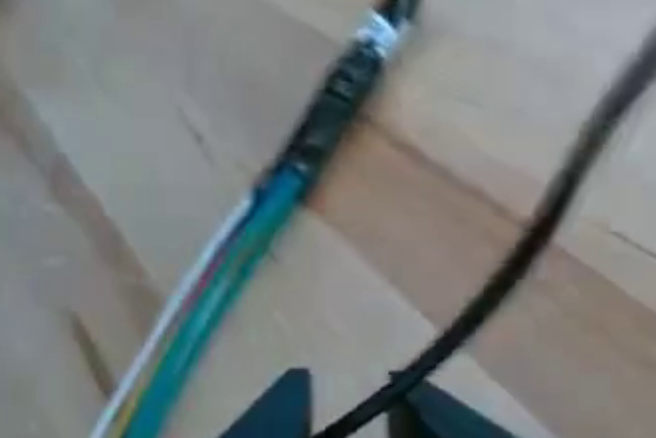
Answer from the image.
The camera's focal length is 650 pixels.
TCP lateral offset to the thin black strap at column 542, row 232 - Right: 4 centimetres
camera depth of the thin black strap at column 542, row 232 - 14 centimetres
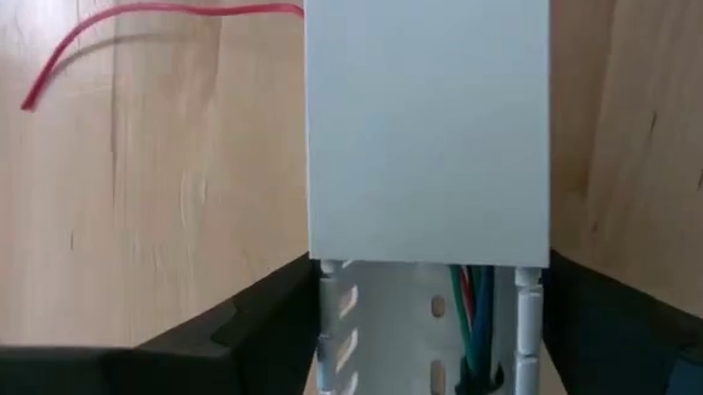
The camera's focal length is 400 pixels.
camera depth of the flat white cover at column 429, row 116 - 8 centimetres
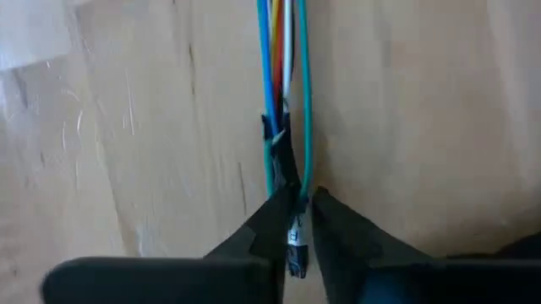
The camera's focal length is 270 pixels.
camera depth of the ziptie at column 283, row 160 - 11 centimetres
